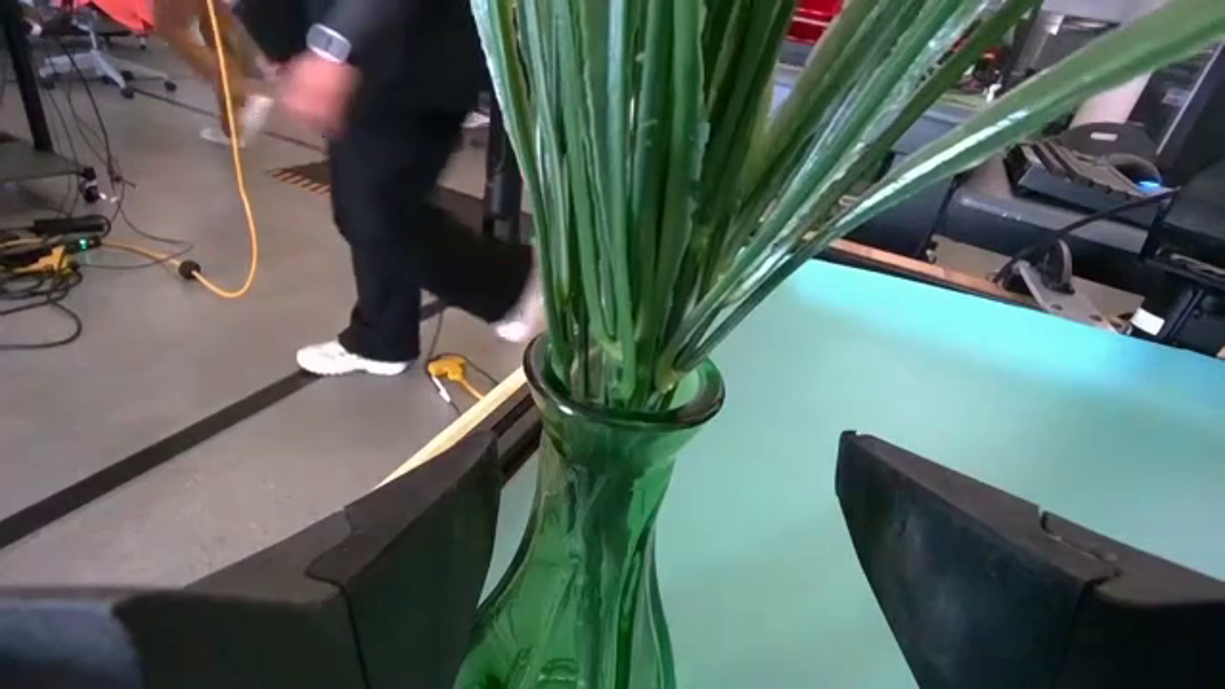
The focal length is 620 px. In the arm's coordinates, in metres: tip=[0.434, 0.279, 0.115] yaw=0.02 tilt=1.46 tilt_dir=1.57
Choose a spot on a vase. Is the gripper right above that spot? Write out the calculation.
Vase: at (571, 628)
Where the gripper would land: (675, 458)
Offset right in the picture ≈ -0.013 m
Offset up in the picture ≈ 0.000 m
Picture right, in the arm's axes = (cos(yaw), sin(yaw)) = (cos(0.02), sin(0.02)) = (1.000, 0.020)
Picture up, in the arm's axes = (-sin(yaw), cos(yaw)) = (-0.020, 1.000)
Move = offset right × picture right + offset up × picture up = -0.013 × (1.000, 0.020) + 0.000 × (-0.020, 1.000) = (-0.013, 0.000) m
Target = tip + move = (0.434, 0.279) + (-0.013, 0.000) = (0.421, 0.279) m
Distance to move = √((-0.013)² + 0.000²) = 0.013 m
Lined up (within 0.02 m)? 0.013 < 0.02, so yes
